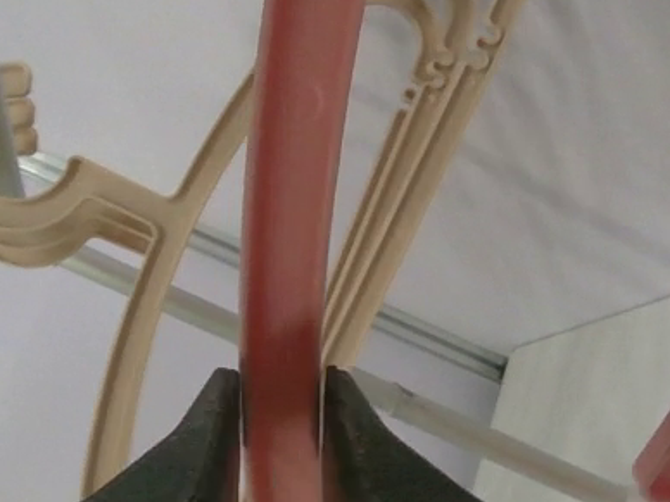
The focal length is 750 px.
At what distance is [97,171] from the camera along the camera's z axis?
0.378 meters

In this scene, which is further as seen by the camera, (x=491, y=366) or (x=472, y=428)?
(x=491, y=366)

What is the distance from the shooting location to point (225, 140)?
38.0 cm

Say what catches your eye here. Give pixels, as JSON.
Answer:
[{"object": "pink hanger", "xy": [287, 192]}]

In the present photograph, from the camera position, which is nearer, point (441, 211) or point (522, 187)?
point (522, 187)

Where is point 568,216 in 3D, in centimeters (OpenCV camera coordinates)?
(20.7, -3.0, 67.8)

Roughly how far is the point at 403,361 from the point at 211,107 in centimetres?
48.1

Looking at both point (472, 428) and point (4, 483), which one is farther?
point (4, 483)

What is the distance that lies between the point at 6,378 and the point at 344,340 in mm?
644

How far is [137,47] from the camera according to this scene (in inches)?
26.41

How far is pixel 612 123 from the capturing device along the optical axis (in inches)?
21.67

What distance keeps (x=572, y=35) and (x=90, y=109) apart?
1.738 feet

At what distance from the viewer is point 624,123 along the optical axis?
0.546 metres

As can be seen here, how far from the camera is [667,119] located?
530 mm

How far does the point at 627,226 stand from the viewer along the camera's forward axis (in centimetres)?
65.7

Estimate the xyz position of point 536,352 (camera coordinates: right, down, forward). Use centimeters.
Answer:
(24.2, 12.4, 91.1)

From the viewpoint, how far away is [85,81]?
30.13 inches

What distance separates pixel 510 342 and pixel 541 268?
0.231 meters
